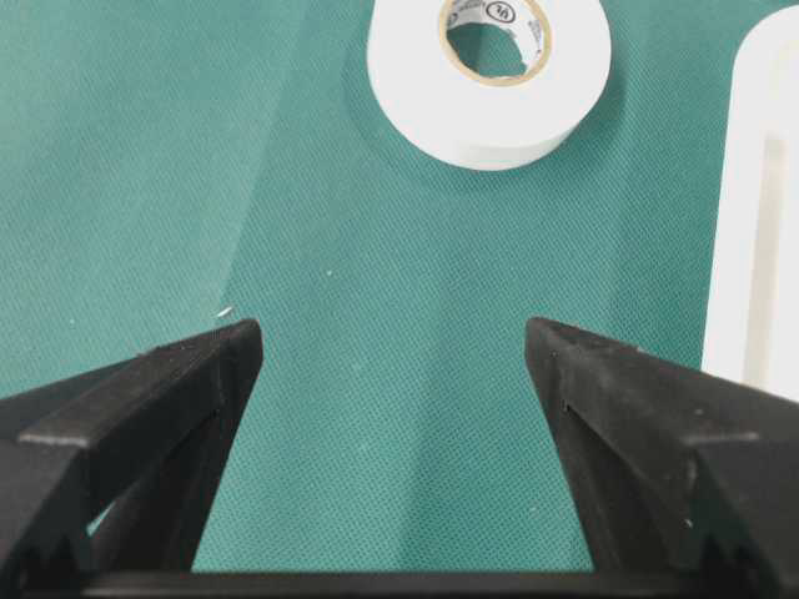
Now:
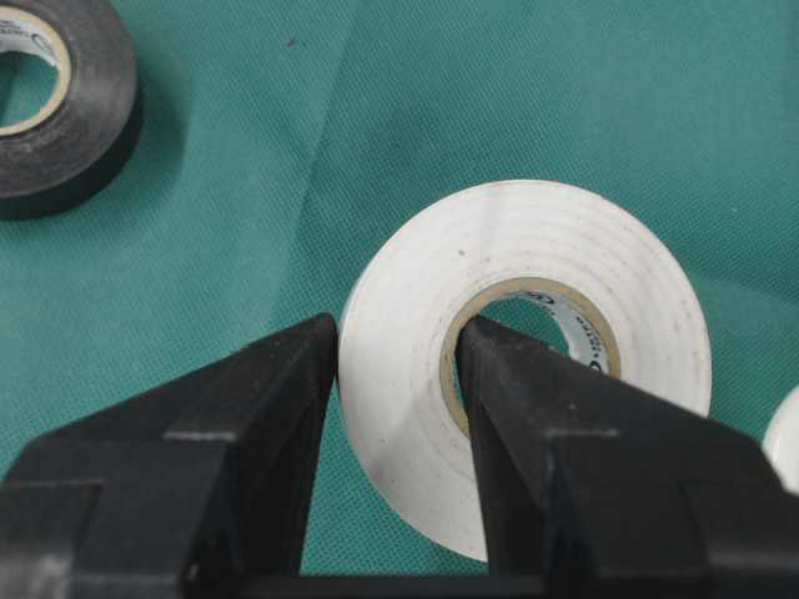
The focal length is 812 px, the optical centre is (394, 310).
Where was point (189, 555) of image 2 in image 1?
on the gripper
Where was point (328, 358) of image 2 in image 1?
on the gripper
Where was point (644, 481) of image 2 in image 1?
on the gripper
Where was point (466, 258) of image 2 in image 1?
out of view
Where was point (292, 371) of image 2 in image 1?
on the gripper
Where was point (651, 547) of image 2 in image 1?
on the gripper
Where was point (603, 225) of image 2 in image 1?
out of view
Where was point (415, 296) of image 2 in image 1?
out of view
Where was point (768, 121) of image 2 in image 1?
out of view
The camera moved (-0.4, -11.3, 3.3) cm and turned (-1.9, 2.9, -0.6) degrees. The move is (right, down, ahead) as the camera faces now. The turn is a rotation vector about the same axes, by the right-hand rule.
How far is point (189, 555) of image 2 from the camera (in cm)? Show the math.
Same point in image 1: it moves with the camera, so can't triangulate
Depth: about 7.9 cm
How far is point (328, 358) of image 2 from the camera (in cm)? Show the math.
Same point in image 1: it moves with the camera, so can't triangulate
Depth: about 14.8 cm
